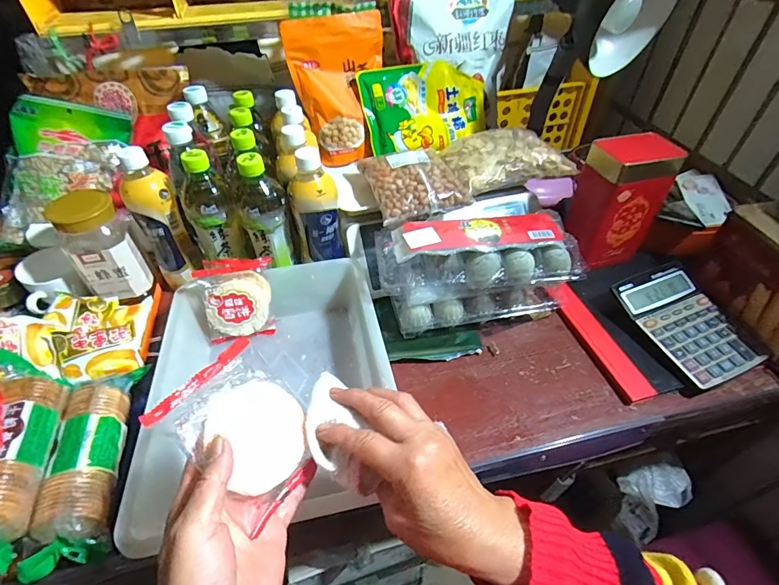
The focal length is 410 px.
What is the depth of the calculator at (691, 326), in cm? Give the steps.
Endpoints: (636, 275), (737, 376)
Physical size ≈ 19.4 cm
Apparent size = sqrt((737 - 636)^2 + (376 - 275)^2) = 143 px
Depth = focal length * physical size / apparent size = 410 * 19.4 / 143 = 55.6 cm
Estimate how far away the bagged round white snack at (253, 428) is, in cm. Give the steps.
Endpoints: (198, 371), (306, 486)
Physical size ≈ 11.2 cm
Apparent size = sqrt((306 - 198)^2 + (486 - 371)^2) = 158 px
Depth = focal length * physical size / apparent size = 410 * 11.2 / 158 = 29.1 cm
